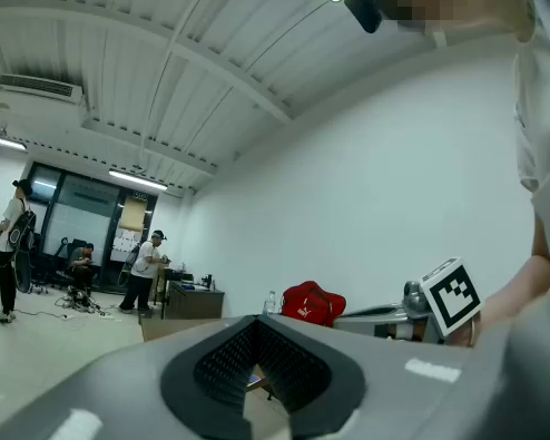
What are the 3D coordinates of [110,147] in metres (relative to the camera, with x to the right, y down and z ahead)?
(-2.972, -1.464, 2.165)

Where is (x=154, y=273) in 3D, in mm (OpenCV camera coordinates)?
(-1920, 838, 2181)

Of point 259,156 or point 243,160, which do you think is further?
point 243,160

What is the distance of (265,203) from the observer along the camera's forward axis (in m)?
1.752

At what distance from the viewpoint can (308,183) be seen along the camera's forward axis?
1.425 metres

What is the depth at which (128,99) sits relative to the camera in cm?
144.7

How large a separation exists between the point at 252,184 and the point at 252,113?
3.048 ft

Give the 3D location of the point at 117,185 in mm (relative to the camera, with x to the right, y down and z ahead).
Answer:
(-3722, -942, 3001)

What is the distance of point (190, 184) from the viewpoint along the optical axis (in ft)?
11.989

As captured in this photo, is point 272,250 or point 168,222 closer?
point 272,250

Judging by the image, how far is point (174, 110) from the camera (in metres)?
1.791

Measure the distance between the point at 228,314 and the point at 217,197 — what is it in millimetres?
1794

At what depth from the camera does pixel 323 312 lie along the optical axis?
0.788 m

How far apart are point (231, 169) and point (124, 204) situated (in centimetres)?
291.0

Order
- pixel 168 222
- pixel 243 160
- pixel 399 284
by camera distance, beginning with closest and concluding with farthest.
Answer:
1. pixel 399 284
2. pixel 243 160
3. pixel 168 222

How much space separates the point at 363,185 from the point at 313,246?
1.797ft

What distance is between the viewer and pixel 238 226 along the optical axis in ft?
6.464

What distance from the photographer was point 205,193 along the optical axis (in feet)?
10.215

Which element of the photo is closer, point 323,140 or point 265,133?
point 323,140

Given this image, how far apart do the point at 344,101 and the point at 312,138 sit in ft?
1.514

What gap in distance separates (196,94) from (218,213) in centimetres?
162.5

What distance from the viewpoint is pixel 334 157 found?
131.1 centimetres

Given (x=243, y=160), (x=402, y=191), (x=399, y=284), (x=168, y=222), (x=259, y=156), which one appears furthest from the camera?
(x=168, y=222)
